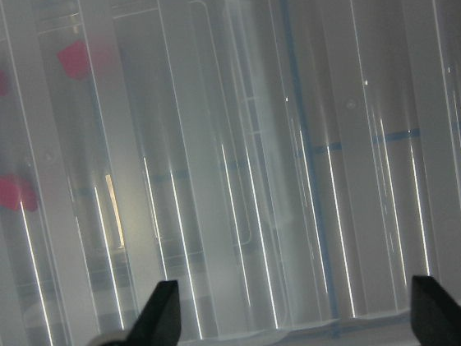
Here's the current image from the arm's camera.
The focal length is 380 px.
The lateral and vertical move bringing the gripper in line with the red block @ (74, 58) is 24.7 centimetres to the left and 13.3 centimetres up.
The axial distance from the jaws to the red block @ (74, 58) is 32.4 centimetres.
